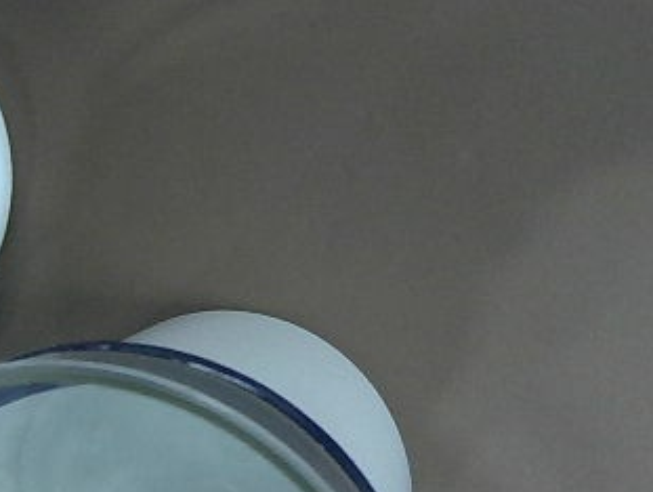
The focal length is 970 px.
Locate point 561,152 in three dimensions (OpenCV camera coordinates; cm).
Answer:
(6.2, -2.5, 25.6)

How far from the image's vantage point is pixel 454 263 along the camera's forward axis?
0.262 m

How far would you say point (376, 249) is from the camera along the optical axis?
26.4 cm

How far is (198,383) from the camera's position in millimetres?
181

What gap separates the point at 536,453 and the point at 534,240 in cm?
5.6

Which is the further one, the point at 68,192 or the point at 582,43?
the point at 68,192

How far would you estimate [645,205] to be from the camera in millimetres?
254

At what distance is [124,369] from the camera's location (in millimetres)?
180

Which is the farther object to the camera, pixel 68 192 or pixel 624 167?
pixel 68 192

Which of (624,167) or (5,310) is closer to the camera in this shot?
(624,167)

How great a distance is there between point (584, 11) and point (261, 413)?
141mm

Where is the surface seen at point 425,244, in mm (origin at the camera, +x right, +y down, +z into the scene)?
(26, 0, 262)

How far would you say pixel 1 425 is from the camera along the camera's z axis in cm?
19.2

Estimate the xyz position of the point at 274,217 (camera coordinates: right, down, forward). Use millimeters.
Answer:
(-14, -8, 267)

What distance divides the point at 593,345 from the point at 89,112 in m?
0.151

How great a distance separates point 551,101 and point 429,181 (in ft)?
0.125

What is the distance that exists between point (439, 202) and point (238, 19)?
0.245ft

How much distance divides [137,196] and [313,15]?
0.070 metres

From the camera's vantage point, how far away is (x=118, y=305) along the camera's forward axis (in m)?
0.274

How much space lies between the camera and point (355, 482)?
0.181m

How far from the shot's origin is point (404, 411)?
266 mm
